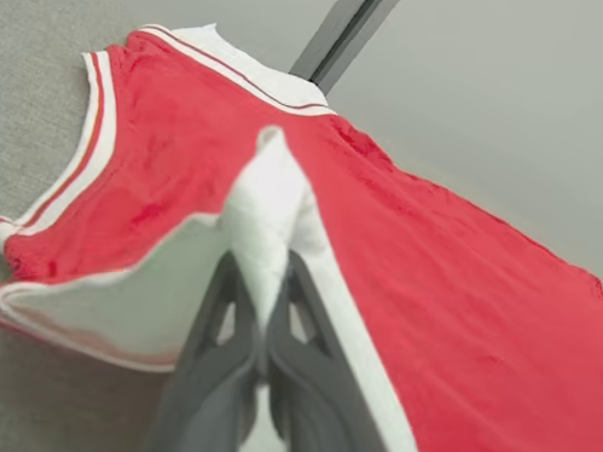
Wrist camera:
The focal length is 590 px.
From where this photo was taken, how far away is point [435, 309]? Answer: ~33.2 cm.
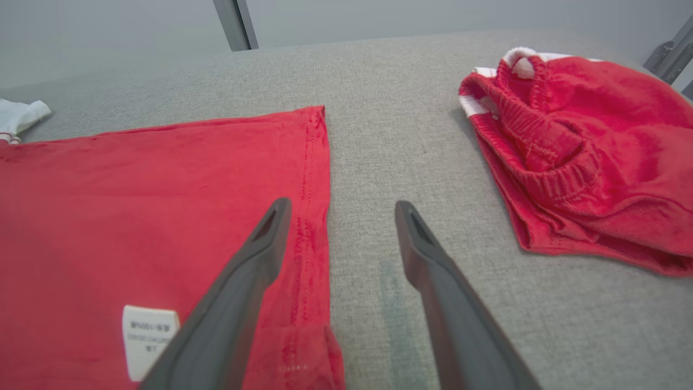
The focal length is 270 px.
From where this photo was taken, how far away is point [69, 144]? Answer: ~21.1 cm.
